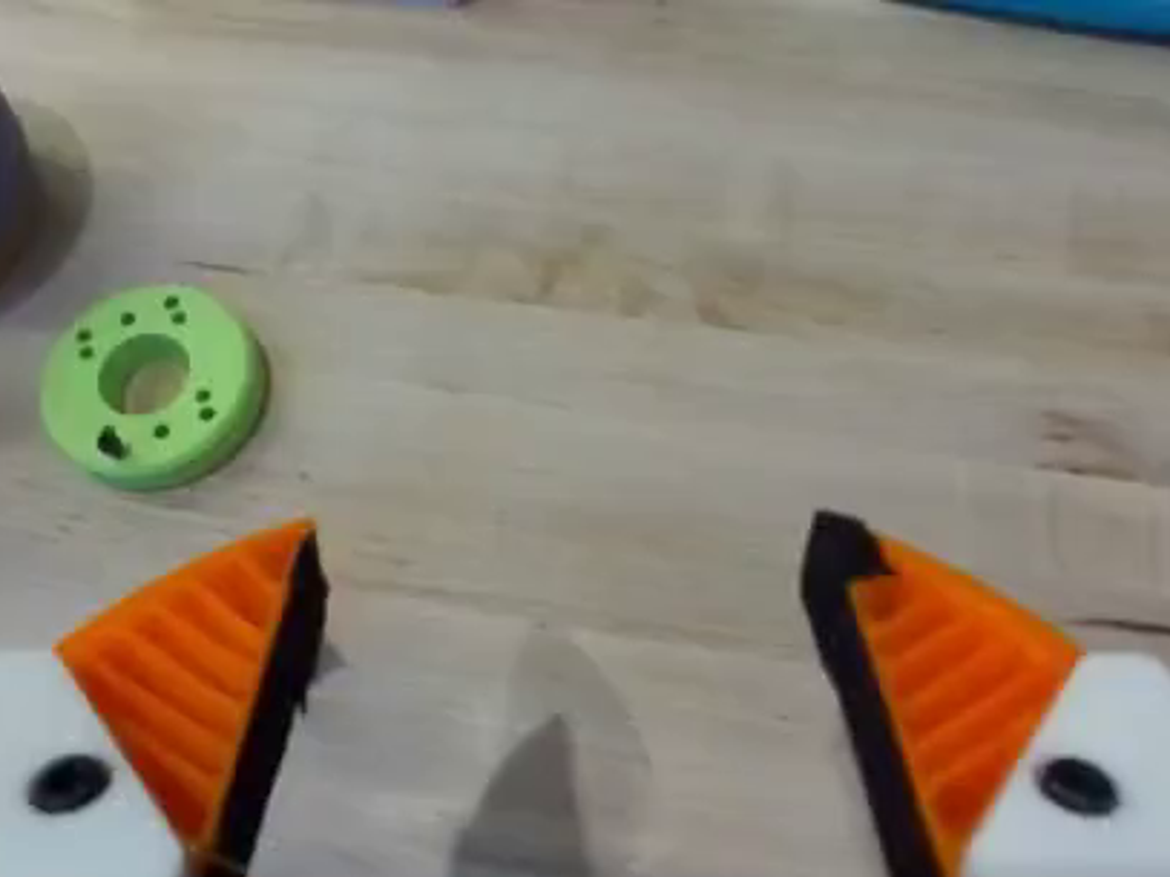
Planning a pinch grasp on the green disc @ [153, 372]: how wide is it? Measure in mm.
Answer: 85
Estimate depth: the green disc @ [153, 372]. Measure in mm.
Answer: 447
